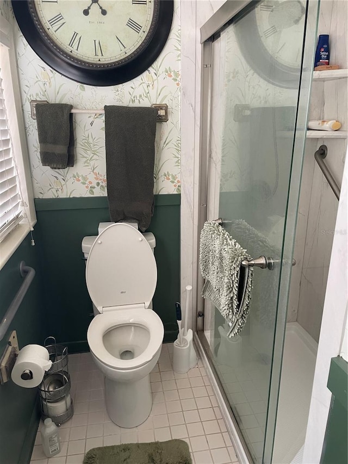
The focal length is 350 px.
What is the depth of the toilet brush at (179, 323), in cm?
203.1
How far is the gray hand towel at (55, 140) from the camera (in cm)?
177.3
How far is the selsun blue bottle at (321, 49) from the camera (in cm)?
173.6
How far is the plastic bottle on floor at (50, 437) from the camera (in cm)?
154.4
